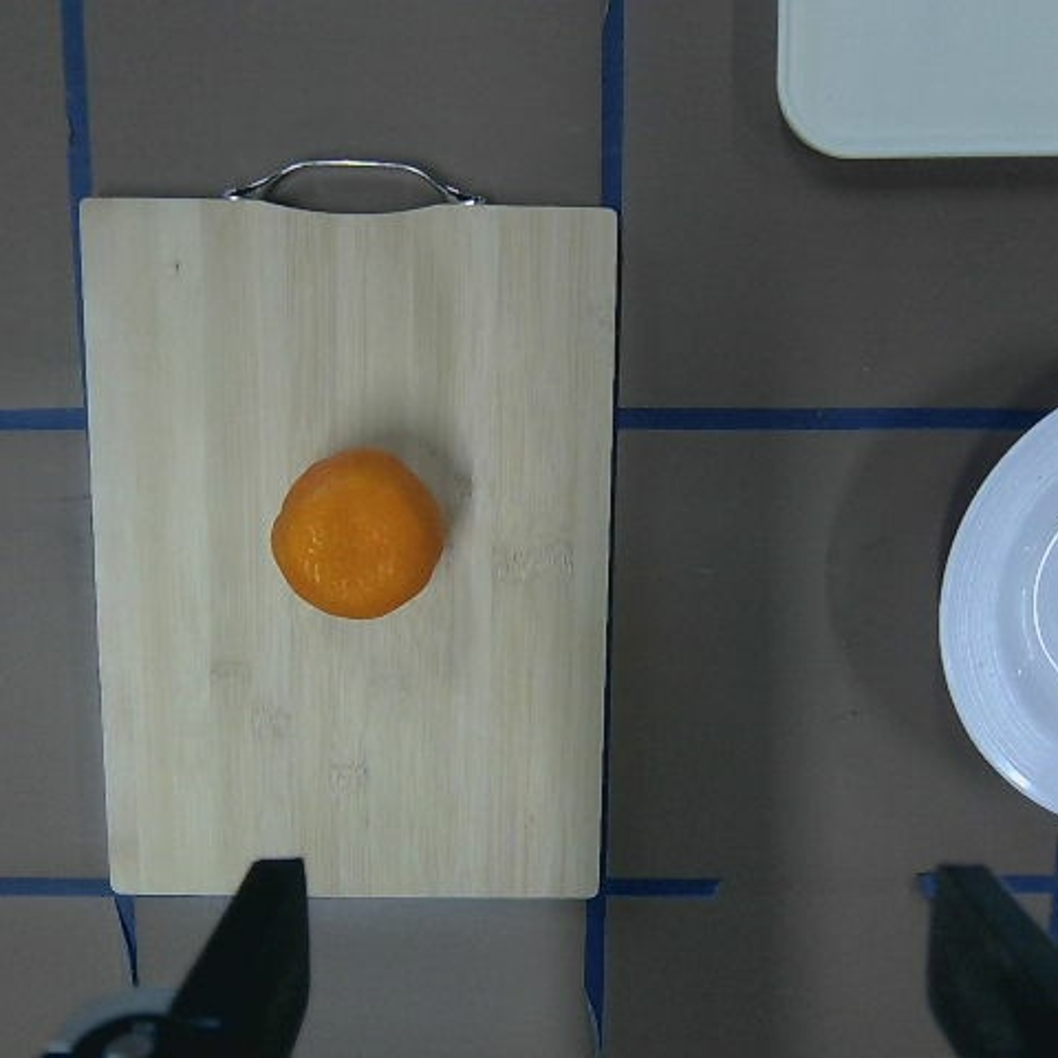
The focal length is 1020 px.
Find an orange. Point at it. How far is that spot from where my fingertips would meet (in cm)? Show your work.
Where the fingertips would meet: pixel (609, 899), depth ≈ 16.0 cm
Orange: pixel (360, 527), depth ≈ 42.0 cm
Ahead = object depth − fingertip depth = 42.0 − 16.0 = 26.0 cm
Right of the fingertips ≈ -8.2 cm
Down from the fingertips ≈ -6.0 cm
Distance = √(ahead² + right² + down²) = √(26.0² + (-8.2)² + (-6.0)²) = 27.9 cm
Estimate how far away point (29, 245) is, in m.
0.471
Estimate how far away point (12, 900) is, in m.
0.523
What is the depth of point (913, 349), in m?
0.484
